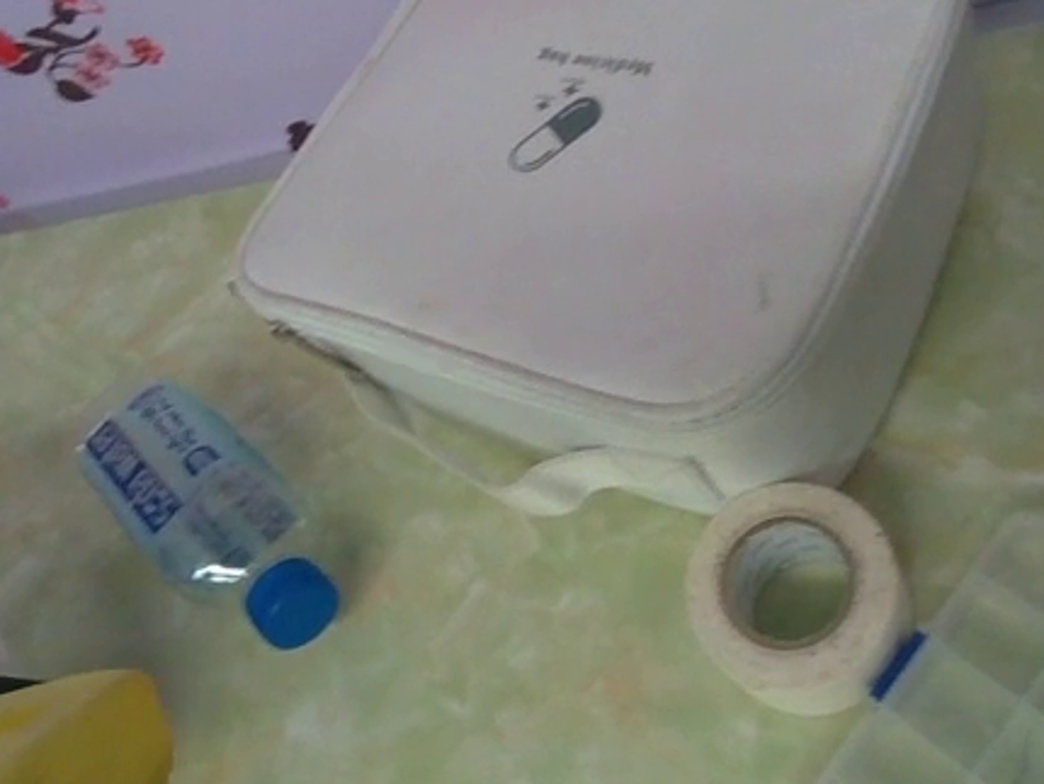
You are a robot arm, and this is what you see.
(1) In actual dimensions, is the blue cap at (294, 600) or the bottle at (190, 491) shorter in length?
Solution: The blue cap
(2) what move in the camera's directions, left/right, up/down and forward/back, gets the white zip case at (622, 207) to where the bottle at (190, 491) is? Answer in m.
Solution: 0.175 m left, 0.107 m down, 0.057 m forward
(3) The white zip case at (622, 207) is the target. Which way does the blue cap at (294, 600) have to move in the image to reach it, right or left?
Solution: Right
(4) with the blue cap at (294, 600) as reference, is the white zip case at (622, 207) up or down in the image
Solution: Up
